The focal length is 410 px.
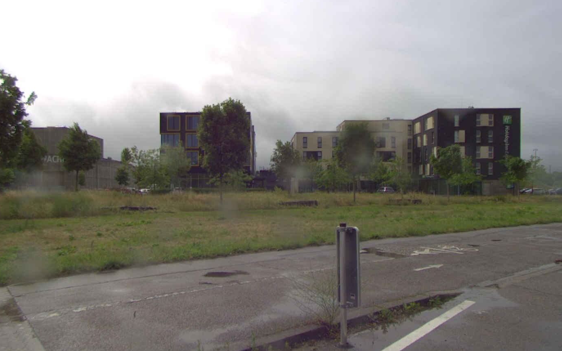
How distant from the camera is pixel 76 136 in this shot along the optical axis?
4962 centimetres

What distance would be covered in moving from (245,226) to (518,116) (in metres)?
84.1

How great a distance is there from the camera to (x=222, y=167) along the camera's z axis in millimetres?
26072

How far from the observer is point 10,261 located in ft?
21.3

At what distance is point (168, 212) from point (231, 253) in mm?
13077

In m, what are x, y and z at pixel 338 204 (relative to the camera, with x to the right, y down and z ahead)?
(4.24, 2.09, 30.97)

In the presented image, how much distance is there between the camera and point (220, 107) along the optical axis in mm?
27102

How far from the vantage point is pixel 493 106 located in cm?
8230

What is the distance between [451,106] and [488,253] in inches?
3114

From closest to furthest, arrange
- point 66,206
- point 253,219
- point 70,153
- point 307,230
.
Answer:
point 307,230 → point 253,219 → point 66,206 → point 70,153

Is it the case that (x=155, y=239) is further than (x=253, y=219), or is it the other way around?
(x=253, y=219)

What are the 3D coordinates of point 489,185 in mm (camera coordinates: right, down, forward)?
(39585, 2005, 82108)

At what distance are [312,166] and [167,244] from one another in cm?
6457

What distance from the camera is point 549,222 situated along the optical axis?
57.5 ft

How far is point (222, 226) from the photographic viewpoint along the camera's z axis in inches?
532

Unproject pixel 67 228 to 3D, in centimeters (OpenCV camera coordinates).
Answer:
(-693, 164, 1246)

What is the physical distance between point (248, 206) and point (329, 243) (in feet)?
57.0

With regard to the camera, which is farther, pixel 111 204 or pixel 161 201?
pixel 161 201

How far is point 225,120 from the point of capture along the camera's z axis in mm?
25463

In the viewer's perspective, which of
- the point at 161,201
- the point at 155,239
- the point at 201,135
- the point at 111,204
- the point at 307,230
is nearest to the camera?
the point at 155,239

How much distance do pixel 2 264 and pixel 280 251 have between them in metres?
5.16

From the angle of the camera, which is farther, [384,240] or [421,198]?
[421,198]

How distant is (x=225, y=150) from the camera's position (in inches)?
1025
